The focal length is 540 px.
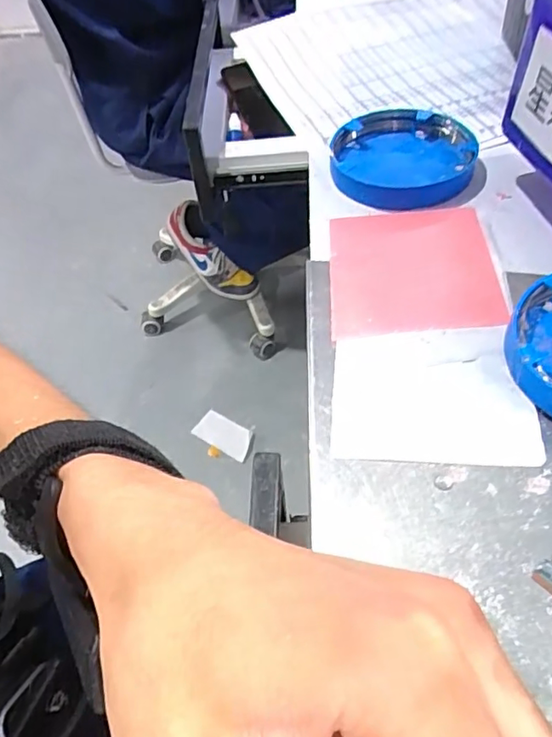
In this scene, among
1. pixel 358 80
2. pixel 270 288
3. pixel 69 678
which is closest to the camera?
pixel 69 678

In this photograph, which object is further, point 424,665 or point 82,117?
point 82,117

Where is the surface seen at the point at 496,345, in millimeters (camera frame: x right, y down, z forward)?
(89, -9, 221)

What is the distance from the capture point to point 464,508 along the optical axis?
0.590 ft

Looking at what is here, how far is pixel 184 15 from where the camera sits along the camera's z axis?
0.890m

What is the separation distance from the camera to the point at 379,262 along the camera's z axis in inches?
10.33

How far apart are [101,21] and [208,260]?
498 millimetres

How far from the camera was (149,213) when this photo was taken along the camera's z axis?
1.655m

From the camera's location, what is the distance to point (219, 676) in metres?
0.103

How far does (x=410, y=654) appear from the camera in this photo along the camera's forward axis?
0.296 feet

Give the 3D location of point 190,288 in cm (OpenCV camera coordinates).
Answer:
(-21.8, -20.1, 139.4)

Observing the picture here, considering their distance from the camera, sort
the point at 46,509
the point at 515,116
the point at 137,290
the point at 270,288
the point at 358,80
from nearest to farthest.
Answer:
the point at 46,509 → the point at 515,116 → the point at 358,80 → the point at 270,288 → the point at 137,290

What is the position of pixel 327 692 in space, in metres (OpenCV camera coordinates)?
(0.009, 0.057, 0.092)

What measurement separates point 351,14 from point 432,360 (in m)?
0.348

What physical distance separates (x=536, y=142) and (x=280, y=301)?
1211mm

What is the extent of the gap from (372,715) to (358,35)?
0.460m

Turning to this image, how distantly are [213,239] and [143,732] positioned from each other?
45.92 inches

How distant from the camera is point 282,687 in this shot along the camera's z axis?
9.7 cm

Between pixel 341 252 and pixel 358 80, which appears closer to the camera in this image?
pixel 341 252

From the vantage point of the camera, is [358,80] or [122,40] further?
[122,40]

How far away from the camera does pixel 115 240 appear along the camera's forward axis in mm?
1781

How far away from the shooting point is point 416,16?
442 millimetres

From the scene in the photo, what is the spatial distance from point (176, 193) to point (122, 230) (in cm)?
29.8
